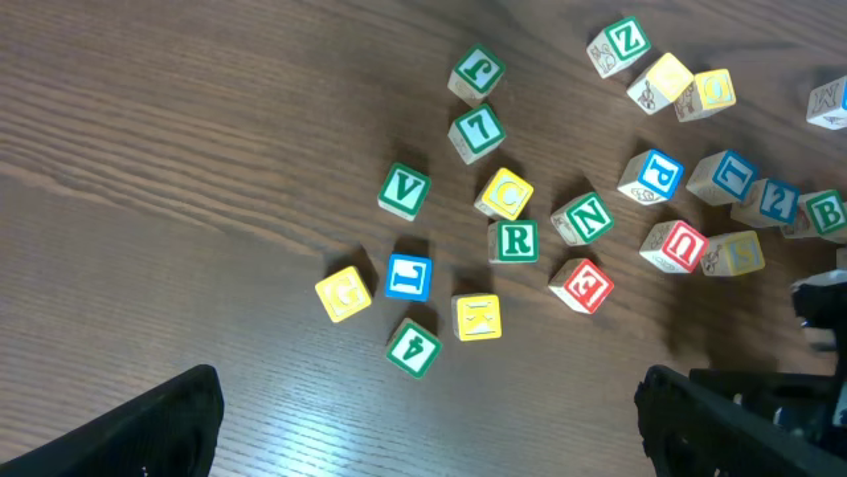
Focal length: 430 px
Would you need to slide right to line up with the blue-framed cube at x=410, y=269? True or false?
False

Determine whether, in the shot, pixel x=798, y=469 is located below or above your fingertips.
Below

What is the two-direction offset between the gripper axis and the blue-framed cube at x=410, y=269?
0.4 inches left, then 3.2 inches down

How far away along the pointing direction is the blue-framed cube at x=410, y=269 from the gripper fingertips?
7.6 inches

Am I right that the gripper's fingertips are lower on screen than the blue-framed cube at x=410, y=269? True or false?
True

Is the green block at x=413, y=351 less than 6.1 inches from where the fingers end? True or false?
False

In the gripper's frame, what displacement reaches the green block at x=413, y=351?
0.3 inches left, then 5.1 inches down, then 6.5 inches forward

